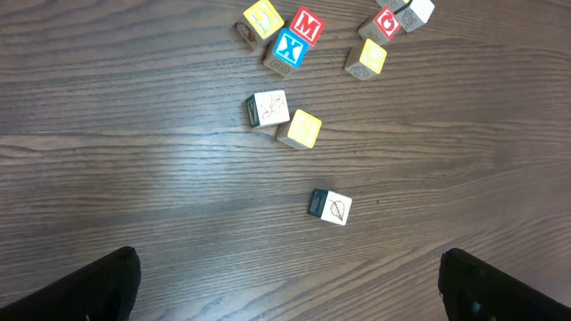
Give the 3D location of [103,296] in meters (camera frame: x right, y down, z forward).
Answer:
(-0.048, 0.036, 0.076)

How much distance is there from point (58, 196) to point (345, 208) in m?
0.26

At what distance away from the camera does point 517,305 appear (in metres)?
0.06

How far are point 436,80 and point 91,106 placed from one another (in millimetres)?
406

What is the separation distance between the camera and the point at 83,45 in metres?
0.24

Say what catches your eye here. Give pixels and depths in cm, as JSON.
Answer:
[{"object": "leaf sketch", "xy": [332, 207], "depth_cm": 29.4}, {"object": "dark drawing", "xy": [270, 109], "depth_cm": 27.0}]

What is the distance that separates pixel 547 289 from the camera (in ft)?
1.60

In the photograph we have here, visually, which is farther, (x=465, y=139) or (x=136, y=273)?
(x=465, y=139)

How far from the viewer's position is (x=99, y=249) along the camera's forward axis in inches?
9.51

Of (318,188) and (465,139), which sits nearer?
(318,188)

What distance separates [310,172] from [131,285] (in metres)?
0.24

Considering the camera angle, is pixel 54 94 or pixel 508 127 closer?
pixel 54 94

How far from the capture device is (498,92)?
445mm

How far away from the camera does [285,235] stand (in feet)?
1.01

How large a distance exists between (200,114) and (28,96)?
0.13 metres

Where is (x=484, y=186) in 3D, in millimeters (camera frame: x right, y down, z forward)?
(295, 38, 428)

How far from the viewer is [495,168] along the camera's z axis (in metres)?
0.44

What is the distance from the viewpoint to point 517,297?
64 mm
